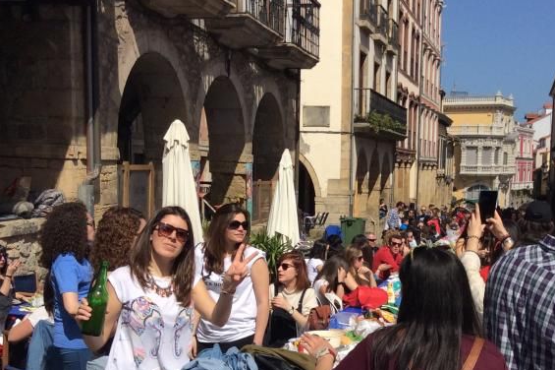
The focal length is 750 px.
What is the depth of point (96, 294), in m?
3.74
